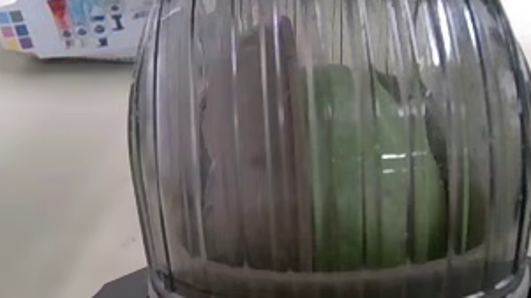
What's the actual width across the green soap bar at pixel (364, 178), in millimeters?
11 millimeters
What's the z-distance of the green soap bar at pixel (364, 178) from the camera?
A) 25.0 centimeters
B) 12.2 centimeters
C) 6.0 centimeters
C) 6.0 centimeters
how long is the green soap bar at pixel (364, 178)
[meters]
0.017 meters
